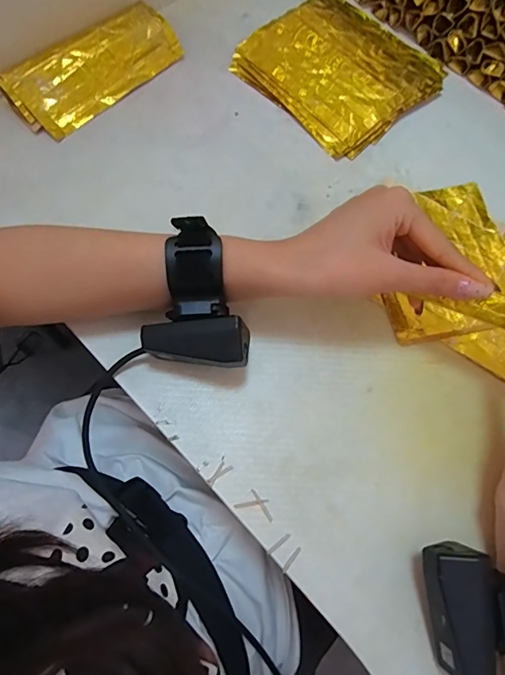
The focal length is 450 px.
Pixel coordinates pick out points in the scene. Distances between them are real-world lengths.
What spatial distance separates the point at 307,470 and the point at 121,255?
0.623ft

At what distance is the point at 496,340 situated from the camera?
35.6 centimetres

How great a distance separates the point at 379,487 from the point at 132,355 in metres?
0.194

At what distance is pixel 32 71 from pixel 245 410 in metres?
0.332

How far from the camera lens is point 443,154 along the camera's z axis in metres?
0.410

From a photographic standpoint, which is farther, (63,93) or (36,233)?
(63,93)

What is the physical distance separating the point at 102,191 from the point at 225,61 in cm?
18.5

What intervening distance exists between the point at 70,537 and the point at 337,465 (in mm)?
177

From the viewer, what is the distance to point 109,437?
42.1cm

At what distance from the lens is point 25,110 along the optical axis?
38.0 centimetres

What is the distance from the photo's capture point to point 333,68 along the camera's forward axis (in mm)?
414

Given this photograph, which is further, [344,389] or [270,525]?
[344,389]

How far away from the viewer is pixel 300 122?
41.4cm

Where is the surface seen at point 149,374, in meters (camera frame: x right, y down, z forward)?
(-0.075, 0.027, 0.328)

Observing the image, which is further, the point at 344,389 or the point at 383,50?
the point at 383,50

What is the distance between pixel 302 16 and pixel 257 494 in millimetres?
435

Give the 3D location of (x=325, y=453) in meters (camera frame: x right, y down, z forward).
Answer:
(0.051, 0.081, 0.318)

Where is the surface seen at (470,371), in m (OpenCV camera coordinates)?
(0.163, 0.025, 0.343)

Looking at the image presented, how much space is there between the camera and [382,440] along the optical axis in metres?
0.323

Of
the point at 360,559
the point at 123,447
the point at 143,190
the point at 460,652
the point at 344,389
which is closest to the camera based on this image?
the point at 460,652

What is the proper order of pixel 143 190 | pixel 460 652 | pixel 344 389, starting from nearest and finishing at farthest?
pixel 460 652
pixel 344 389
pixel 143 190

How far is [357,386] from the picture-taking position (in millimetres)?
335

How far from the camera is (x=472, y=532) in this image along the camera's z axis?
0.299 metres
